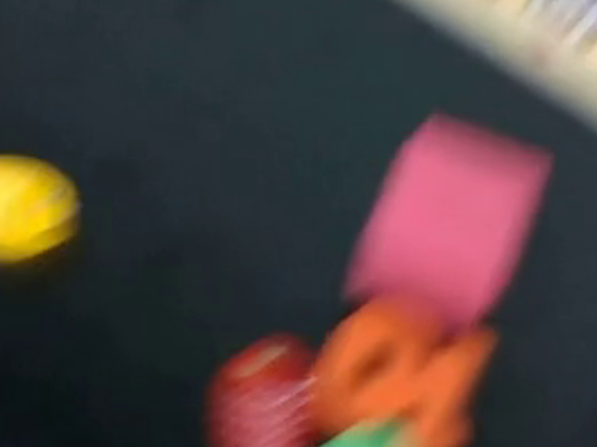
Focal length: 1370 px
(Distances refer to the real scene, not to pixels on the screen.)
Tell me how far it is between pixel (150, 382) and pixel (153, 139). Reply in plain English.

The segment joining pixel (150, 382) and pixel (153, 139) has a length of 2.9 inches.

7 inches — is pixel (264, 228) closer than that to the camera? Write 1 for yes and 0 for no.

0

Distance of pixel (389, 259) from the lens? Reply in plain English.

The camera sees pixel (389, 259) at a depth of 14.1 inches.

